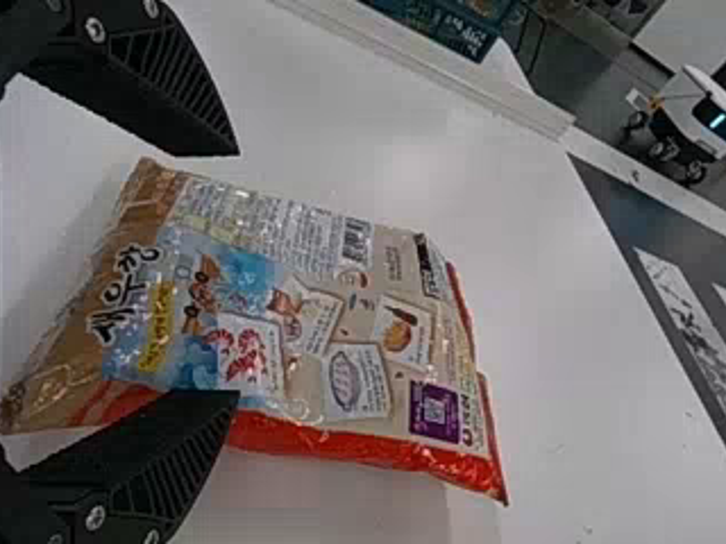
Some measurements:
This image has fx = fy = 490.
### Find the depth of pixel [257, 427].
Depth: 21.2 centimetres.

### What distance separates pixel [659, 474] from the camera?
The depth is 34.9 centimetres.

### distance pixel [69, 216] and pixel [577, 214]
53.6 centimetres or so.

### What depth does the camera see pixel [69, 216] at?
It's roughly 28.2 centimetres from the lens.

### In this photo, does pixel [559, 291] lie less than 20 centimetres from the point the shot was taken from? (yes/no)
No.

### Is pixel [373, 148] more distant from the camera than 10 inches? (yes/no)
Yes.

